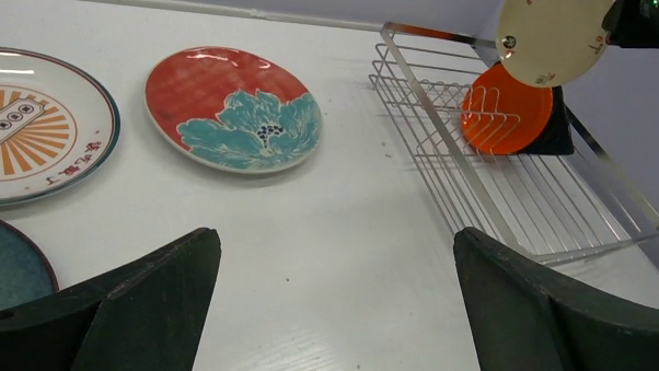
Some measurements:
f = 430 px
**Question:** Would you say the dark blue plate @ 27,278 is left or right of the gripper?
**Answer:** For the dark blue plate @ 27,278, it's left.

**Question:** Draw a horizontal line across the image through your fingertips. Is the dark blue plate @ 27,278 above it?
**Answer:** No.

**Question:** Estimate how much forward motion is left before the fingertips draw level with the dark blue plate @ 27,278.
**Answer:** The dark blue plate @ 27,278: 7.0 cm.

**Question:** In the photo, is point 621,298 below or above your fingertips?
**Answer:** Point 621,298 appears below the fingertips in the photo.

